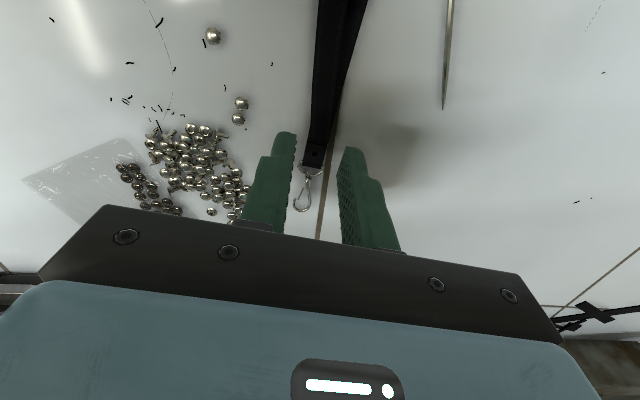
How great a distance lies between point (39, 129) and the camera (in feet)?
0.569

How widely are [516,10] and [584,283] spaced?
297mm

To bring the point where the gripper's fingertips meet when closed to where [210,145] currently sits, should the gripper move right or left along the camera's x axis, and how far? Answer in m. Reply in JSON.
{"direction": "left", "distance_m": 0.070}

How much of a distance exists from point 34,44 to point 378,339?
217 mm

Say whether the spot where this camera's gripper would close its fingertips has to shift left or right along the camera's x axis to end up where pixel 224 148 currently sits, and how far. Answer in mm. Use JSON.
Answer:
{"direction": "left", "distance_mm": 64}

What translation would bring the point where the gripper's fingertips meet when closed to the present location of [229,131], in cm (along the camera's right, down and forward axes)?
(-5.8, -2.0, 2.4)

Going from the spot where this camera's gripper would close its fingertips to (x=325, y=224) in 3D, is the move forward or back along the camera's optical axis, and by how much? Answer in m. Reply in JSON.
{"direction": "forward", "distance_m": 0.077}

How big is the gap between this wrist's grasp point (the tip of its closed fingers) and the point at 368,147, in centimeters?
4.8

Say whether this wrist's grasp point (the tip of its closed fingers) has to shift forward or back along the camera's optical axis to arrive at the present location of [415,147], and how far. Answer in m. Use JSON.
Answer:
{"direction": "forward", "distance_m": 0.032}

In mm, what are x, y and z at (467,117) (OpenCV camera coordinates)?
(93, -52, 170)

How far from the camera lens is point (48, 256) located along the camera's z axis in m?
0.252

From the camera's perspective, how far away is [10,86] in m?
0.157

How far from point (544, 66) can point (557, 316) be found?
322 millimetres

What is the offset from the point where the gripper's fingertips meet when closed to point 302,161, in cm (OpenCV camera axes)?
(-1.1, -0.1, 3.3)

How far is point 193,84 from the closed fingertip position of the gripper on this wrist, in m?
0.084

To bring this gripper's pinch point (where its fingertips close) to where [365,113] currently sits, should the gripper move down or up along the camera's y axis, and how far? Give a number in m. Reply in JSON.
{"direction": "up", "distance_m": 0.029}

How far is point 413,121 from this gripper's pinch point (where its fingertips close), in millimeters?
69

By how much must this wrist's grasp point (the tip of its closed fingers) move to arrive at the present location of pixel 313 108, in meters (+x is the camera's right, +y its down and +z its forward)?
(-0.003, -0.030, 0.011)

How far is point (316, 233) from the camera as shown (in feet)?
0.773

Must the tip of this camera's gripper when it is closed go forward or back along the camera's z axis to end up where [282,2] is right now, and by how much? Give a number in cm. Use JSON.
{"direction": "back", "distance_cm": 1.8}
